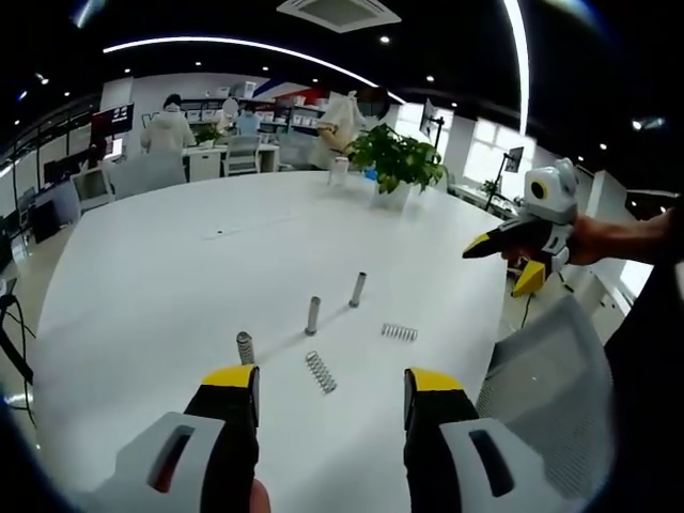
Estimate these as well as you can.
> camera to the point at <244, 154> longer than camera to the point at <242, 346>?
Yes
> Compute the depth of the point at <399, 364> in camera coordinates.
Looks like 0.9 ft.
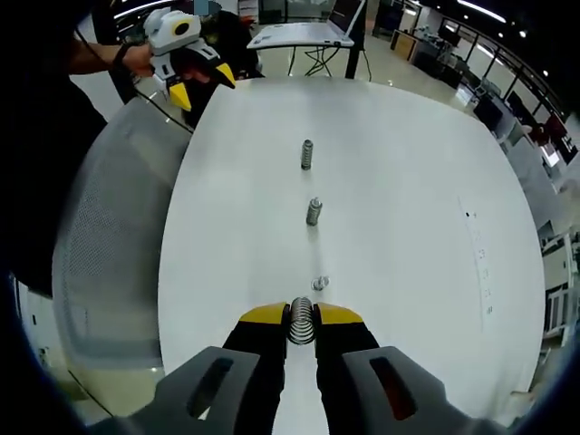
> camera to the point at <414, 177> longer than camera to the point at <278, 326>?
Yes
> Compute the depth of the point at <301, 353> in camera coordinates.
Looks like 0.7 ft.
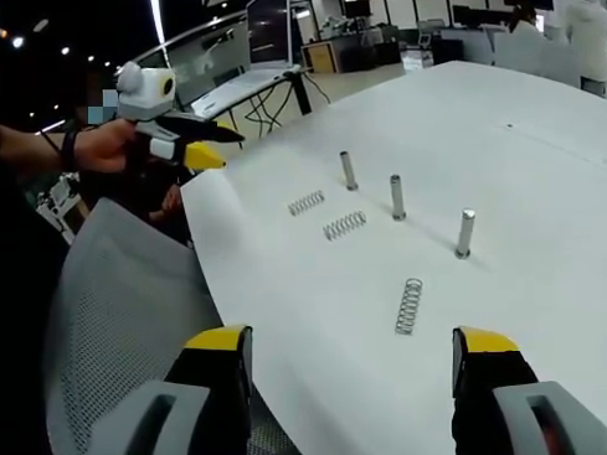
> camera to the point at <356, 11> longer than camera to the point at <521, 316>?
Yes
> Compute the depth of the point at <524, 291> in camera coordinates.
Looks like 0.6 ft.
